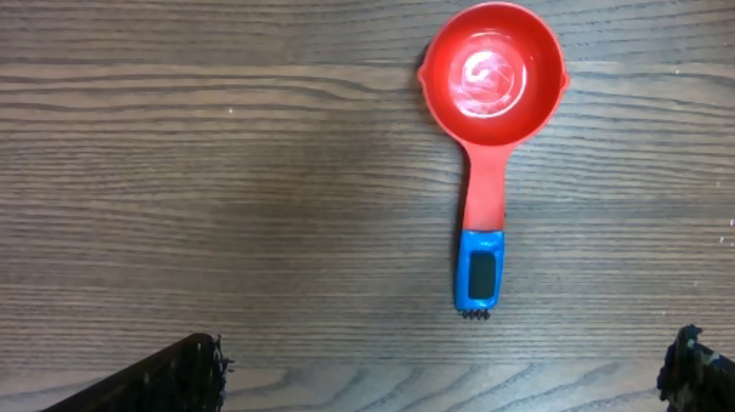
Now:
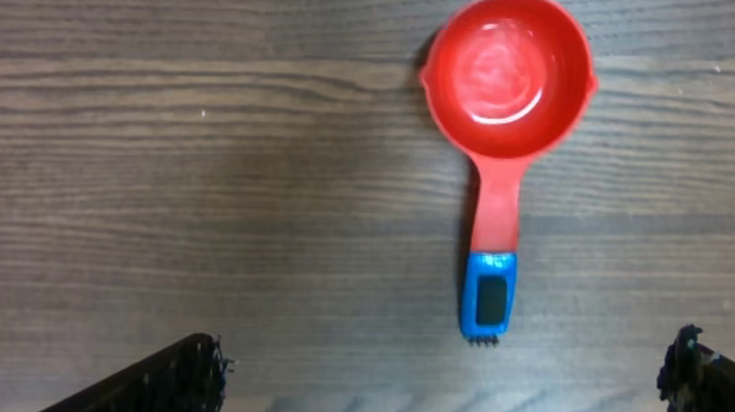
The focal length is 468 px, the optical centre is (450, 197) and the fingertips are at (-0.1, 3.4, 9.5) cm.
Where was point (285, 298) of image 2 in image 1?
[298, 275]
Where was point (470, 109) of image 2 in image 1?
[462, 105]
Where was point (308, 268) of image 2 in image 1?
[319, 248]
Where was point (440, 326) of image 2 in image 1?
[437, 303]
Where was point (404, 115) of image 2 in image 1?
[405, 112]
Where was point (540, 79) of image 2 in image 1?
[521, 79]
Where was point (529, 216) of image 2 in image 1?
[515, 202]
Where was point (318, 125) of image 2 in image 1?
[330, 120]
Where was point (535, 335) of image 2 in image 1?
[522, 311]
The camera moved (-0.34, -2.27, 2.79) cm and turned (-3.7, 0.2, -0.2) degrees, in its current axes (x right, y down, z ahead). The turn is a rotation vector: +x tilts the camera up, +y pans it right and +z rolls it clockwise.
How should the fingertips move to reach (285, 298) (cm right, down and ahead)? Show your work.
Match in image 1: (298, 275)
Lens distortion: small
Without the rotation = (298, 275) rotated by (3.7, -0.2, 0.2) degrees = (297, 244)
Parallax in y = 244 − 298 = -54 px
Pixels from centre = 244 − 197 = 47 px
Depth = (focal length × move down − pixels from centre × move ahead) ÷ parallax = (468 × (-2.27) − 47 × 2.79) ÷ (-54) = (-1062.36 − 131.13) ÷ (-54) = -1193.49 ÷ (-54) = 22.1 cm
Right of the camera = (x − centre x) × depth ÷ focal length = (285 − 450) × 22.1 ÷ 468 = -7.8 cm
Down from the camera = (y − centre y) × depth ÷ focal length = (298 − 197) × 22.1 ÷ 468 = 4.8 cm
From the fingertips = (right, down, depth) − fingertips = (-7.8, 4.8, 22.1) − (-0.1, 3.4, 9.5) = (-7.7, 1.4, 12.6) cm
Between the fingers? no
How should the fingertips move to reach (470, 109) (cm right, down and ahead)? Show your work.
Match in image 1: (462, 105)
Lens distortion: small
Without the rotation = (462, 105) rotated by (3.7, -0.2, 0.2) degrees = (461, 73)
Parallax in y = 73 − 109 = -36 px
Pixels from centre = 73 − 197 = -124 px
Depth = (focal length × move down − pixels from centre × move ahead) ÷ parallax = (468 × (-2.27) − (-124) × 2.79) ÷ (-36) = (-1062.36 − (-345.96)) ÷ (-36) = -716.4 ÷ (-36) = 19.9 cm
Right of the camera = (x − centre x) × depth ÷ focal length = (470 − 450) × 19.9 ÷ 468 = 0.9 cm
Down from the camera = (y − centre y) × depth ÷ focal length = (109 − 197) × 19.9 ÷ 468 = -3.7 cm
From the fingertips = (right, down, depth) − fingertips = (0.9, -3.7, 19.9) − (-0.1, 3.4, 9.5) = (1.0, -7.1, 10.4) cm
Between the fingers? no
